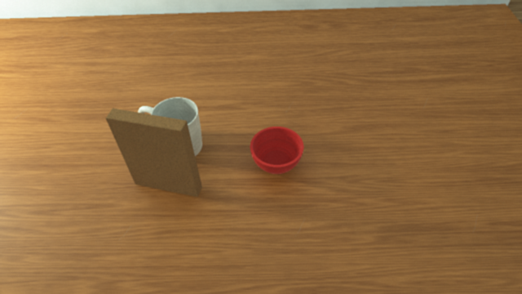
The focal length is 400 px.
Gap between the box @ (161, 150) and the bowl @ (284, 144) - 8 cm
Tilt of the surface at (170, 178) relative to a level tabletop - 90 degrees
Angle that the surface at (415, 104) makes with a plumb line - 90 degrees
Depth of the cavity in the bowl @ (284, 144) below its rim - 4 cm
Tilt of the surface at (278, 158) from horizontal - 0 degrees
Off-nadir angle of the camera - 41 degrees
